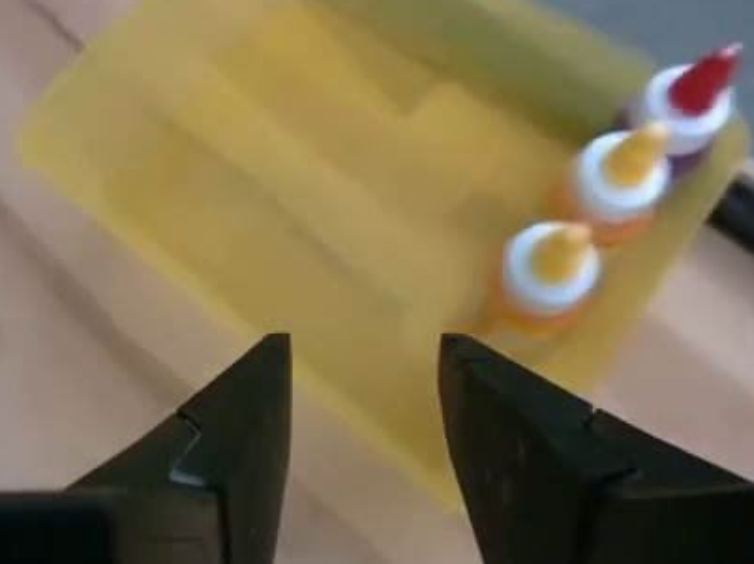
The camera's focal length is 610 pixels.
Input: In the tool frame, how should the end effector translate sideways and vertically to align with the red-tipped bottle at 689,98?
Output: Right by 11.0 cm and up by 3.6 cm
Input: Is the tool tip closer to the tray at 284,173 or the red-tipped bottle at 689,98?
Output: The red-tipped bottle
